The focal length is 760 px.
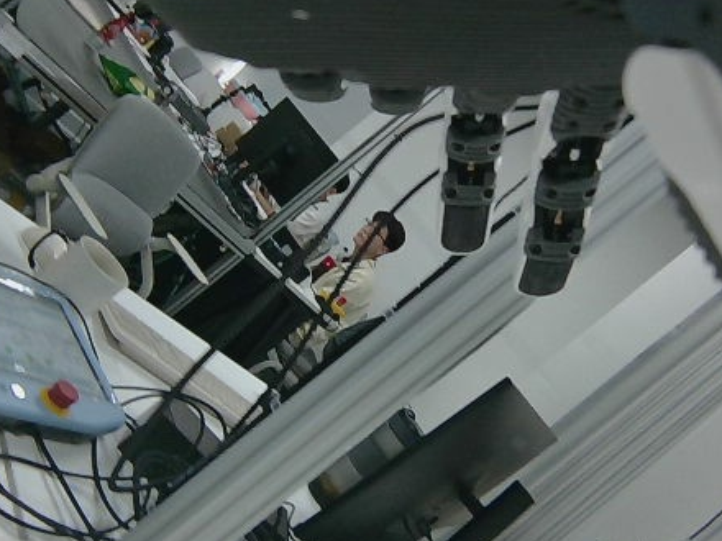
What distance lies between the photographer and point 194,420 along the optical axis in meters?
0.969

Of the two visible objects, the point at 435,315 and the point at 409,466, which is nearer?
the point at 435,315

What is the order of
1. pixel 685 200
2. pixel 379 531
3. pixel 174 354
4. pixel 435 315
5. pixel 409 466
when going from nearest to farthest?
pixel 685 200 < pixel 435 315 < pixel 409 466 < pixel 379 531 < pixel 174 354

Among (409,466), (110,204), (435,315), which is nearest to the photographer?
(435,315)

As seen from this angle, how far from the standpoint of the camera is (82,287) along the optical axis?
101.0 cm

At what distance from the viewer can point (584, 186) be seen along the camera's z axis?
215 millimetres

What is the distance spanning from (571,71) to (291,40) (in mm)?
35

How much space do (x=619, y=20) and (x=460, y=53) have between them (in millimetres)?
19

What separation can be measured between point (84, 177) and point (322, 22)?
6.942ft

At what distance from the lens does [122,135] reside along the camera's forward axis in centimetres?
206.3

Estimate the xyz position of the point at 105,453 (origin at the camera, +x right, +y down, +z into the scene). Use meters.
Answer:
(-0.290, 0.209, 0.881)

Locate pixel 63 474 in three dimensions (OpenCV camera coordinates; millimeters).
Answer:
(-296, 204, 772)

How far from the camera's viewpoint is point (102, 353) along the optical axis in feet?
3.439

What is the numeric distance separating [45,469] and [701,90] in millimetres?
790

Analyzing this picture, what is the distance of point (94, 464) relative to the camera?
834 millimetres

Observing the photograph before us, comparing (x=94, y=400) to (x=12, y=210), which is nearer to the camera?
(x=94, y=400)

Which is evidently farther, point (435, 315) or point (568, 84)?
point (435, 315)

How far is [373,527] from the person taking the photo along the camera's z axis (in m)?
1.079

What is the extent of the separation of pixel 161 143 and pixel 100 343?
1221 millimetres

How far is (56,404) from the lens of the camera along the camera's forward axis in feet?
2.570

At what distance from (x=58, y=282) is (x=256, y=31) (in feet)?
3.245

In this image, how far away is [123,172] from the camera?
2160 millimetres

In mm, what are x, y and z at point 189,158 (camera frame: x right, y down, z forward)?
(-511, -336, 2300)
